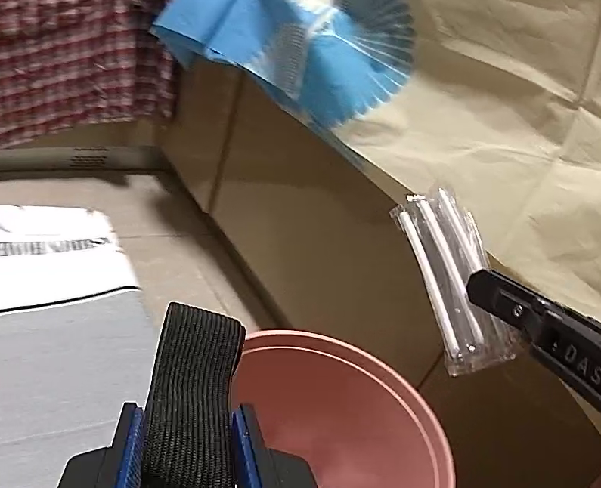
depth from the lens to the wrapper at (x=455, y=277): 10 inches
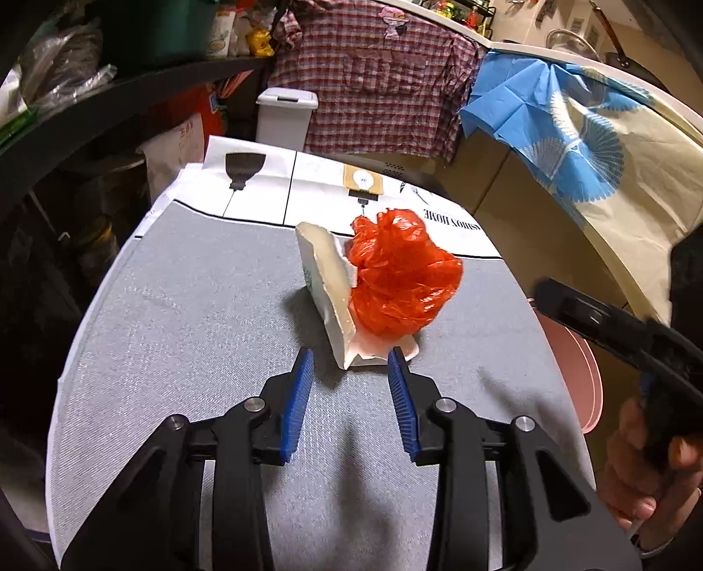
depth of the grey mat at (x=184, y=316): 7 inches
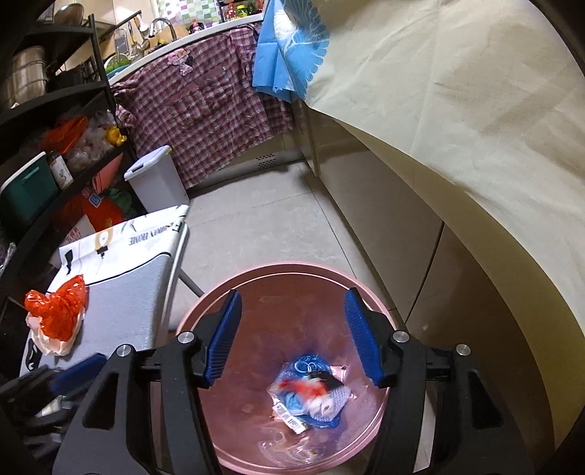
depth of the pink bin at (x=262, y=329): 13 inches
